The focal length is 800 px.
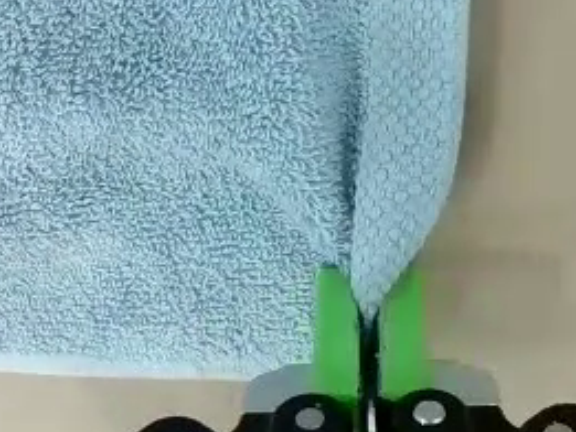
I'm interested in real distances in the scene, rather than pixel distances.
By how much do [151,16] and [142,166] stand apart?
30mm

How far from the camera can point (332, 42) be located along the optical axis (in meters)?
0.136

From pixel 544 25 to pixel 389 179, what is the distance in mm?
38

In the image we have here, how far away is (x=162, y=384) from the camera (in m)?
0.180

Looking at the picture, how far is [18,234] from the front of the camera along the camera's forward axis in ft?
0.555

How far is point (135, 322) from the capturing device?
0.174m

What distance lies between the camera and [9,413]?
7.70 inches

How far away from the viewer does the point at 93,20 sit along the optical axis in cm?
14.4

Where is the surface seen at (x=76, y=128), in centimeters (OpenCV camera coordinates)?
(-4.2, -1.6, 15.5)

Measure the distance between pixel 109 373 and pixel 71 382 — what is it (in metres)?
0.012

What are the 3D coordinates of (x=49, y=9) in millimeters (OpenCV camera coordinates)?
(-46, -38, 145)

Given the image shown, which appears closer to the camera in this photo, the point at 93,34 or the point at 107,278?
the point at 93,34

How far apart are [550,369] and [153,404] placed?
0.090 m

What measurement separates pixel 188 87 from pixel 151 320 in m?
0.055

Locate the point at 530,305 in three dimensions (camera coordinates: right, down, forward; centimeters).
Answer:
(4.8, 1.9, 15.4)

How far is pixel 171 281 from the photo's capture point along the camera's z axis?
167mm

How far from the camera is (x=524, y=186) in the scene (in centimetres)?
14.4

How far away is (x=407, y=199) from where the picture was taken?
0.463 feet

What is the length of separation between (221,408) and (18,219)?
62 mm
